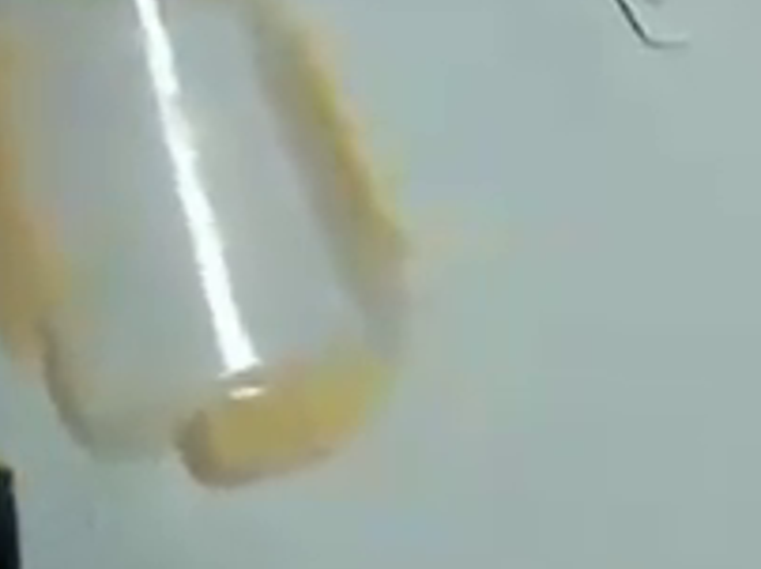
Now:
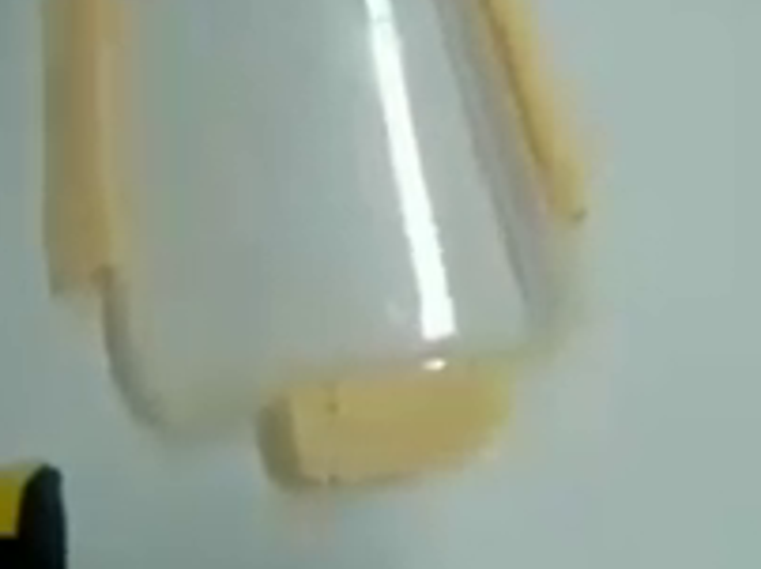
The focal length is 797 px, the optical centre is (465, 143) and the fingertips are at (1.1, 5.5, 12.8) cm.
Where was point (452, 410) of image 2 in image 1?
[324, 415]
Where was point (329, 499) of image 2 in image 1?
[237, 495]
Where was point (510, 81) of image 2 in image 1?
[338, 157]
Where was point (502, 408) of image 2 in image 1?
[365, 413]
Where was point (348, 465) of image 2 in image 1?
[248, 466]
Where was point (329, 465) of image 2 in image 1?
[233, 466]
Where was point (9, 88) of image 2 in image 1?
out of view
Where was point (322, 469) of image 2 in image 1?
[228, 470]
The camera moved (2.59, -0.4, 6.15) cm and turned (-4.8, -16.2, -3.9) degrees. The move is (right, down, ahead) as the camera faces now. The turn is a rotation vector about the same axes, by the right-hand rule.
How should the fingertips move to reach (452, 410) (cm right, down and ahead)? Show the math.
Match in image 1: (324, 415)
Lens distortion: too large to triangulate
Depth by eye ~ 21.1 cm
Right of the camera ~ -0.4 cm
Down from the camera ~ 7.4 cm
From the fingertips = (right, down, depth) - fingertips = (-0.4, 7.4, 21.1) - (1.1, 5.5, 12.8) = (-1.5, 1.9, 8.3) cm
Between the fingers? no
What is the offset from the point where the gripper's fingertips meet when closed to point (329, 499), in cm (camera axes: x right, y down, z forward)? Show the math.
Match in image 1: (237, 495)
Lens distortion: too large to triangulate
Depth by eye ~ 19.6 cm
Right of the camera ~ -3.6 cm
Down from the camera ~ 9.6 cm
From the fingertips = (right, down, depth) - fingertips = (-3.6, 9.6, 19.6) - (1.1, 5.5, 12.8) = (-4.7, 4.1, 6.8) cm
Between the fingers? no
